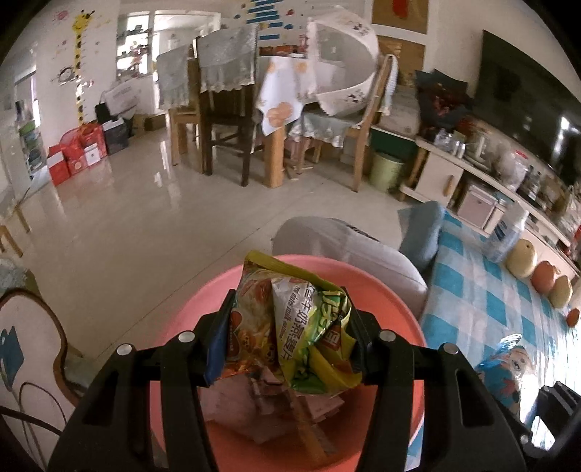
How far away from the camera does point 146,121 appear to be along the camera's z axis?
7.803 feet

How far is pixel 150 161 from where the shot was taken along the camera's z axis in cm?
165.8

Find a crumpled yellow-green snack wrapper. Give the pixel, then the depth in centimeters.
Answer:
(294, 323), 8.3 centimeters

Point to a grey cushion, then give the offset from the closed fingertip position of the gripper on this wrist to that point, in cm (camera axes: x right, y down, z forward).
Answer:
(345, 243), offset (8.0, -2.6, 16.9)

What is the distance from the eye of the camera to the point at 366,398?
8.05 inches

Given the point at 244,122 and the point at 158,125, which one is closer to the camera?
the point at 244,122

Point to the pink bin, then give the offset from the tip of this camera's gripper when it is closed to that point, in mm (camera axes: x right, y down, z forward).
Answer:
(399,312), offset (99, 32, 40)

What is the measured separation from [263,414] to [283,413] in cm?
2.6

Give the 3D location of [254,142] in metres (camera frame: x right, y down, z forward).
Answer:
(-0.188, -0.539, 1.192)

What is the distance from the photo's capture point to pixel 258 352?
85 millimetres

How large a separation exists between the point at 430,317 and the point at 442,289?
59mm

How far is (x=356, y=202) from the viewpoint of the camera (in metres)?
1.292

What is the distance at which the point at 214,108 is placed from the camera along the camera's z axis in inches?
45.40

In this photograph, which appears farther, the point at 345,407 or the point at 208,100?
the point at 208,100

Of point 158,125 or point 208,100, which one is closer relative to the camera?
point 208,100

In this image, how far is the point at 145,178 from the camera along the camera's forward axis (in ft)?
4.602

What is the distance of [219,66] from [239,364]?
1213mm

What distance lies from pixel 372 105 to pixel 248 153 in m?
0.752

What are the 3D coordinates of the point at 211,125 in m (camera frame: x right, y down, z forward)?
(-0.474, -0.697, 1.210)

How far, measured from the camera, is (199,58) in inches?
33.52
